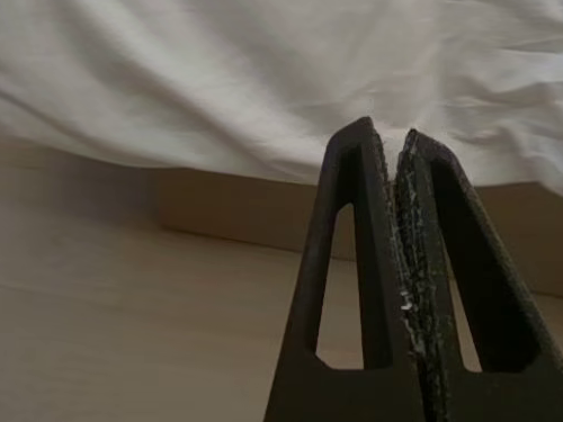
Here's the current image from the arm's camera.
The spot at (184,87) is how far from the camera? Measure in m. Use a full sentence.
The camera is separated from the spot at (184,87) by 0.579 m.
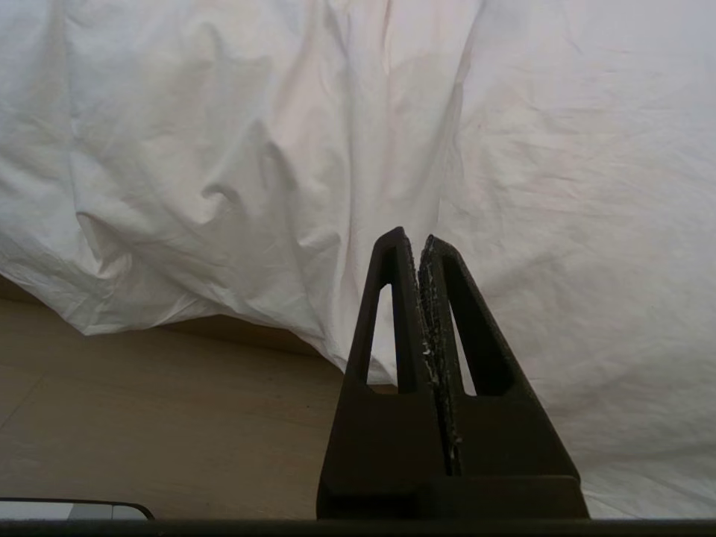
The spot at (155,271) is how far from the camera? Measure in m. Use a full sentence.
The camera is separated from the spot at (155,271) by 0.520 m.
